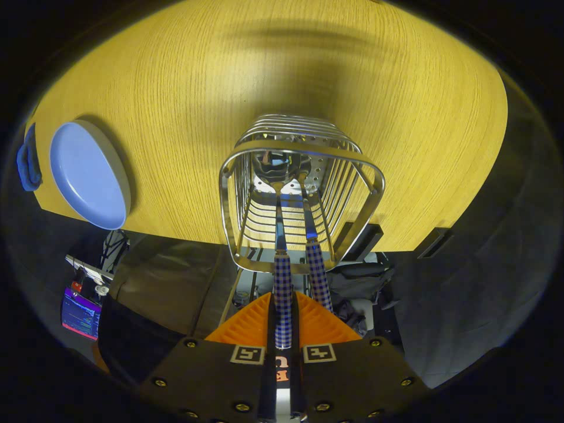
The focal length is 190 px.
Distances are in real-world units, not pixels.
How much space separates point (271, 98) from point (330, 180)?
118 millimetres

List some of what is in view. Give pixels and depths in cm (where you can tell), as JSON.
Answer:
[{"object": "pale blue plate", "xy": [87, 174]}, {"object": "lit screen", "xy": [79, 314]}, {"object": "wire cutlery holder", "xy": [317, 174]}, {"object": "wooden table", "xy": [187, 88], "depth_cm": 13.1}, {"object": "blue cloth", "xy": [27, 160]}]

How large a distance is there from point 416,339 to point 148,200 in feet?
4.006

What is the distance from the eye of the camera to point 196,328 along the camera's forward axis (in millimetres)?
275

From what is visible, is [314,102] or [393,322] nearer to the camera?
[314,102]

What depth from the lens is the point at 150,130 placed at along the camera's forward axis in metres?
0.160

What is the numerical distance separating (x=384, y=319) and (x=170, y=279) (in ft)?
3.987

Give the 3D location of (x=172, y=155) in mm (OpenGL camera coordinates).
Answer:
(-126, 75, -187)

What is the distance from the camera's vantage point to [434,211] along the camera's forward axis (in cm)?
24.4

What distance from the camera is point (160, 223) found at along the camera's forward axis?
27.5cm

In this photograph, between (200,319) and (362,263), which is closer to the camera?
(200,319)

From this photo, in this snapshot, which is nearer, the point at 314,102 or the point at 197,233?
the point at 314,102

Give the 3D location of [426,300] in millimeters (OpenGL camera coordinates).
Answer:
(691, -477, -625)

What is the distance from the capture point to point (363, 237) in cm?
27.8

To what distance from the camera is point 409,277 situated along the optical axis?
803 mm

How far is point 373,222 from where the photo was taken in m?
0.266

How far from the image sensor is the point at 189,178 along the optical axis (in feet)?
0.698

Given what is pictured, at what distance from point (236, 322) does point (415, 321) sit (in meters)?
1.058
